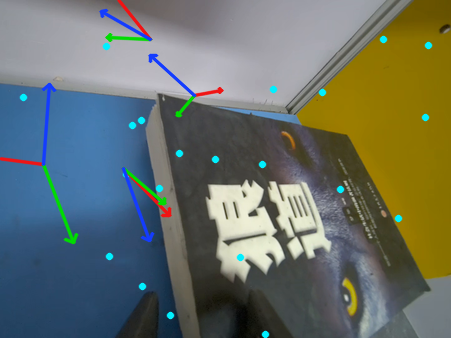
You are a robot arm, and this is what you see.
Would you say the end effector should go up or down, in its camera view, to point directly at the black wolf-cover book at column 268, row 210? Up, in the camera frame.
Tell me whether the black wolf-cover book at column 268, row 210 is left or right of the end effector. Pretty sure it's right.
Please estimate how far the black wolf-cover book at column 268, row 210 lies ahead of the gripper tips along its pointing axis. Around 3.8 cm forward.
